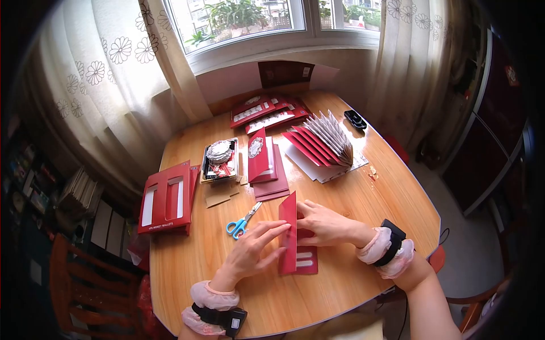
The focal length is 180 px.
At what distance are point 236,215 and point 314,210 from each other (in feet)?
0.67

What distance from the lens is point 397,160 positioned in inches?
18.20

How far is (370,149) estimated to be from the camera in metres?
0.51

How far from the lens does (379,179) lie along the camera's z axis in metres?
0.43

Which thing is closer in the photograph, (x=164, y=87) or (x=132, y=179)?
(x=164, y=87)

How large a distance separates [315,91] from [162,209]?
0.84m

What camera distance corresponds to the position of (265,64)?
638mm

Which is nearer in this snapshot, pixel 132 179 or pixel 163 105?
pixel 163 105

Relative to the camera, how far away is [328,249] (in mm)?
339

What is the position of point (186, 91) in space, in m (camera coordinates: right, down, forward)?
(-0.334, -0.317, 0.601)

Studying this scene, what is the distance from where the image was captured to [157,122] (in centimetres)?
67.8

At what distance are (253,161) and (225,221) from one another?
8.25 inches

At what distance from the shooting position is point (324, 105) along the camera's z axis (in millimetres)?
699

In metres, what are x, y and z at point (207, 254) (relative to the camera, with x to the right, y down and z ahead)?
(-0.155, 0.212, 0.380)

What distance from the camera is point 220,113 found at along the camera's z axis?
0.79 m

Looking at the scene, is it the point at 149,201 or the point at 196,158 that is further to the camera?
the point at 196,158

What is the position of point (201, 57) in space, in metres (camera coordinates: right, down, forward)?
(-0.328, -0.547, 0.672)

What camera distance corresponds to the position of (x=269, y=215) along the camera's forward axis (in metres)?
0.43

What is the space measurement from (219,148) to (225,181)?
0.380ft

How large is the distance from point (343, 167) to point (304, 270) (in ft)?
1.01

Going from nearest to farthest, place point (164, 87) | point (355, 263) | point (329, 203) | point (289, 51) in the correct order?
point (355, 263)
point (329, 203)
point (164, 87)
point (289, 51)

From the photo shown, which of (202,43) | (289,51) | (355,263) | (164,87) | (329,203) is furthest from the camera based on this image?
(202,43)

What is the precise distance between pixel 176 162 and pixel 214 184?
0.757 feet
